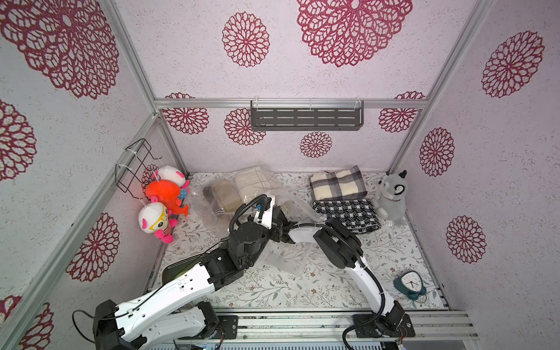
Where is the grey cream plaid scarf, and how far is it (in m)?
(348, 183), 1.101 m
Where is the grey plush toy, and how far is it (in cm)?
(389, 200), 96.2 cm
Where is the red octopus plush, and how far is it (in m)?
(167, 193), 0.896 m
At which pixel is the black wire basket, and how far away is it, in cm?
(129, 171), 76.6 cm
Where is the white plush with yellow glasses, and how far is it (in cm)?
(154, 218), 81.4 cm
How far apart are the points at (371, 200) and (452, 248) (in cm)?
35.3
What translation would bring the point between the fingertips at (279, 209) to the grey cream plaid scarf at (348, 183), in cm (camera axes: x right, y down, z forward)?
35.4, -10.3, 41.8
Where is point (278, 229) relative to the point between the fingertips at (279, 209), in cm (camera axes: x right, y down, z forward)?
-0.2, 4.7, -10.2
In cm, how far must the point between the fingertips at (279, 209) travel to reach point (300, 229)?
12.6
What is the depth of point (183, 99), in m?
0.94
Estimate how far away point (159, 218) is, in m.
0.82
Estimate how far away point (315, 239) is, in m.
0.65
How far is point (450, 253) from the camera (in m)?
0.86
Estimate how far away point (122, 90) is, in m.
0.77
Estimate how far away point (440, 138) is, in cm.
90.9
